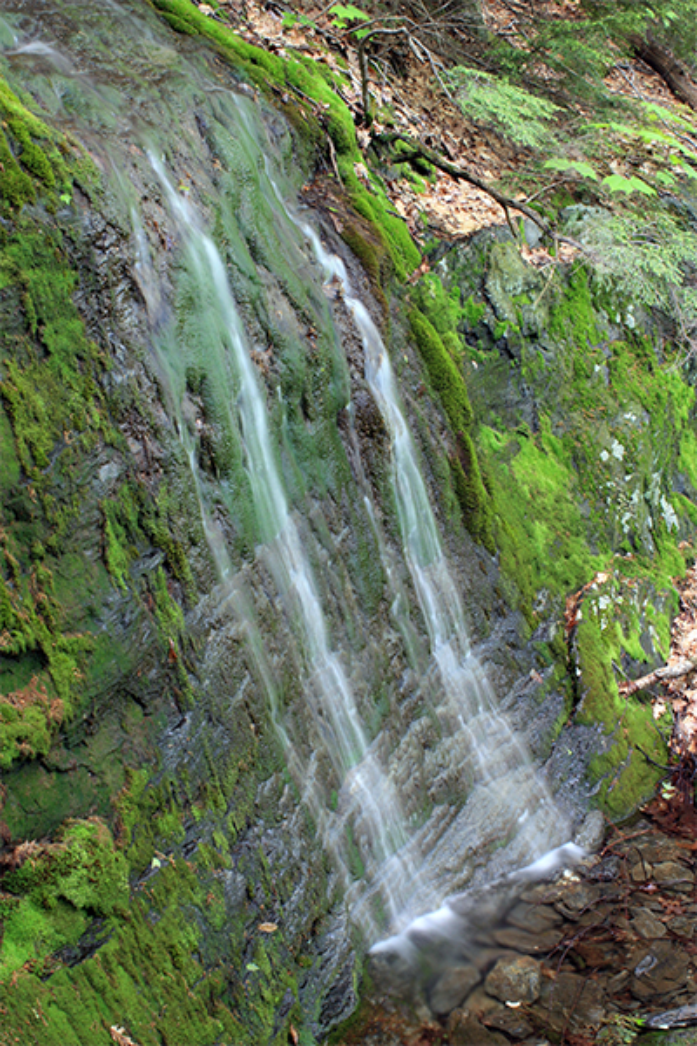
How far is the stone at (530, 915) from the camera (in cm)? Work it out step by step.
Edge pixels: (507, 914), (562, 922)
Actual size ≈ 34.6 cm
Size in the image = √((562 - 507)² + (922 - 914)²) = 56 px
Focal length ≈ 790 px
Distance = focal length · actual size / size in the image = 790 · 34.6 / 56 = 488.1 cm
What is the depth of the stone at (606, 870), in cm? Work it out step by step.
Edge pixels: (588, 870), (619, 870)
Actual size ≈ 21.5 cm
Size in the image = 619 - 588 = 31 px
Distance = focal length · actual size / size in the image = 790 · 21.5 / 31 = 547.9 cm
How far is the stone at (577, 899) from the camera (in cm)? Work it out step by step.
Edge pixels: (591, 885), (561, 915)
Actual size ≈ 27.1 cm
Size in the image = √((591 - 561)² + (915 - 885)²) = 42 px
Distance = focal length · actual size / size in the image = 790 · 27.1 / 42 = 509.7 cm
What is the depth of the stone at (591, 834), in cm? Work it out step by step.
Edge pixels: (600, 811), (582, 848)
Actual size ≈ 30.4 cm
Size in the image = √((600 - 582)² + (848 - 811)²) = 41 px
Distance = focal length · actual size / size in the image = 790 · 30.4 / 41 = 585.8 cm
